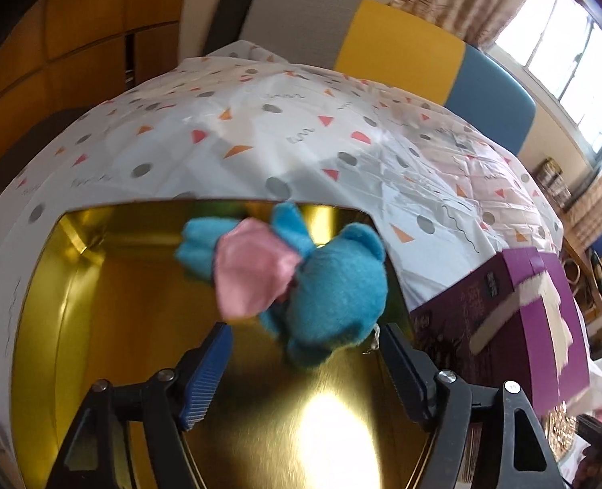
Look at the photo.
depth from camera for the spot at 204,62
[m]
0.572 m.

please estimate depth for the spot at 195,403
[m]
0.063 m.

Looking at this photo, is the spot at 135,129 farther from the camera than the spot at 116,181?
Yes.

Does the spot at 490,336 lie farther from the camera than the spot at 129,175?
No.

How far off is the spot at 227,146 from whoever took this picture, in m?
0.290 m.

